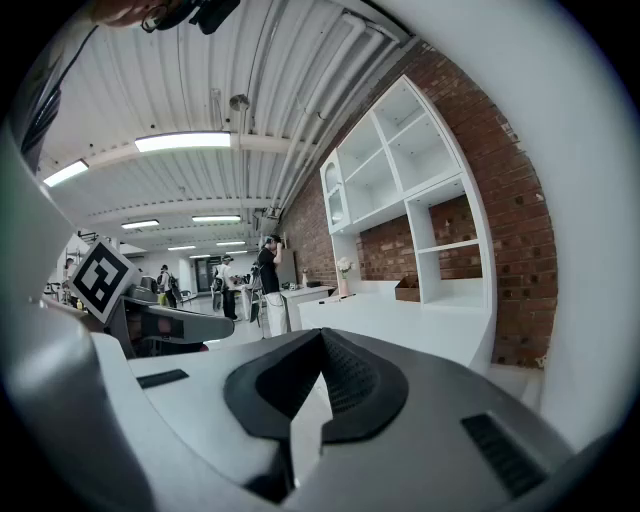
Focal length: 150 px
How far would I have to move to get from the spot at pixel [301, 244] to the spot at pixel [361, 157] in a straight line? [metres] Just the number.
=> 1.98
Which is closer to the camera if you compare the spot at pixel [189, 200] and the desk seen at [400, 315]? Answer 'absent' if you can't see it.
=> desk seen at [400, 315]
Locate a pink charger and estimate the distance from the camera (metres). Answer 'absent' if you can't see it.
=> absent
